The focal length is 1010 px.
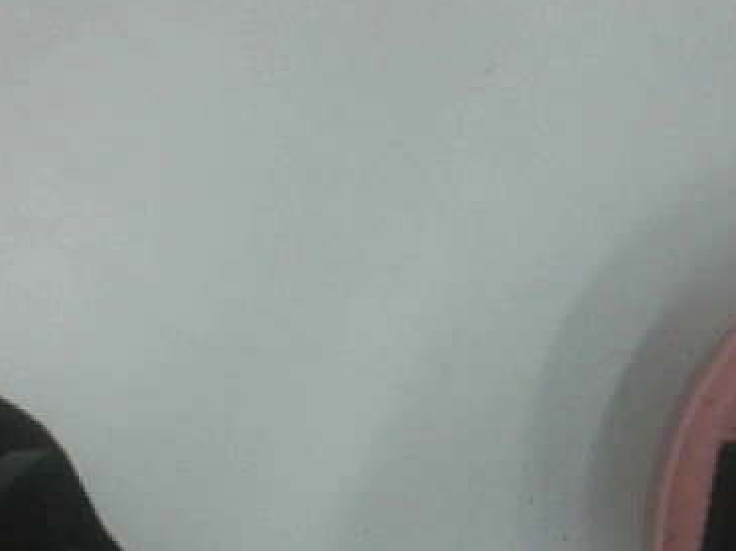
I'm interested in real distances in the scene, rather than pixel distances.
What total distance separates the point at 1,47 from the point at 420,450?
0.571 ft

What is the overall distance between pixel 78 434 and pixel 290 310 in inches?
2.84

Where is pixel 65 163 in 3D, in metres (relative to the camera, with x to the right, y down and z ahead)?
(-0.090, -0.034, 0.304)

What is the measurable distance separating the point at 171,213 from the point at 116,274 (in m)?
0.024

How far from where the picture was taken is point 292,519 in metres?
0.301

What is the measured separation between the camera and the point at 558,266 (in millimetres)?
313

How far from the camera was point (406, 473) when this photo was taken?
12.00 inches

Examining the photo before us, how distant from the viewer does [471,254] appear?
311 mm

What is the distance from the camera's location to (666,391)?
0.312 m

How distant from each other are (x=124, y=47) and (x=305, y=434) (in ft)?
0.423

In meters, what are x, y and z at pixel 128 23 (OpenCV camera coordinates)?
(-0.072, -0.077, 0.307)

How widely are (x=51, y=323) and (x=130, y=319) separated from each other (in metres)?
0.023

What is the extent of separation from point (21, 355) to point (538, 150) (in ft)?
0.551

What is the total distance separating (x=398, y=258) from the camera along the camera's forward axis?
0.310 meters

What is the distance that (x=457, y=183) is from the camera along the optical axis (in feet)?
1.023

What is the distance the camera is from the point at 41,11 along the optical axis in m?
0.306

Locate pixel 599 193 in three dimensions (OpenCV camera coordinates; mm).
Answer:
(72, -26, 315)

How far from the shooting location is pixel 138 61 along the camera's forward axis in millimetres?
307
